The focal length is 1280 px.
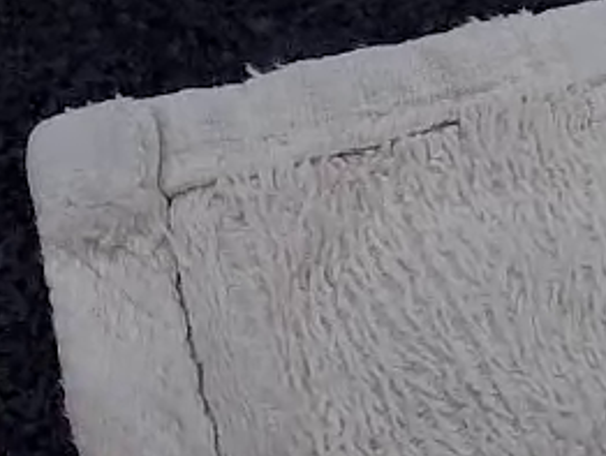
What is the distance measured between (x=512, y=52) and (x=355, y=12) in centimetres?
1.8

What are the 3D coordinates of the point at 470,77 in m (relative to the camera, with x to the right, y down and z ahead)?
(0.018, -0.016, 0.135)

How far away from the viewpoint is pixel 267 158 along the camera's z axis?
0.129m

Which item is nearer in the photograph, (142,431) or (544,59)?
(142,431)

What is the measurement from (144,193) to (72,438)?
0.026 metres

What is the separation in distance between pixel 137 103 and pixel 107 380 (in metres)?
0.030

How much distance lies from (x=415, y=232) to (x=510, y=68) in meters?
0.023

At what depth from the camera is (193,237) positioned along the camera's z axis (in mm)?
125

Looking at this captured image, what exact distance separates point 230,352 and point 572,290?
0.034 m

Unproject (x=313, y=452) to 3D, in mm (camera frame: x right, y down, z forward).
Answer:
(1, 21, 116)

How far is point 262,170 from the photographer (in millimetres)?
128

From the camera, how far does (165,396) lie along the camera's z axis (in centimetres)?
11.8

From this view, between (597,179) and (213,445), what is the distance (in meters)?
0.049

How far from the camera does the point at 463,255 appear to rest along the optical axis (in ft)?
0.414

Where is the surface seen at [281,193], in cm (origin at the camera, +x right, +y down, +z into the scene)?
(-0.2, -0.3, 12.7)

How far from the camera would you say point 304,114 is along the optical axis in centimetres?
13.1

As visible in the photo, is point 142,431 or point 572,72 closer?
point 142,431

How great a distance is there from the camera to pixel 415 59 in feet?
0.445

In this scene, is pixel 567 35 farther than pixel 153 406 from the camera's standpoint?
Yes

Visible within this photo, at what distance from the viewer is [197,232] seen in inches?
4.91

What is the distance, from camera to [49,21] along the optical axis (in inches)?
5.30
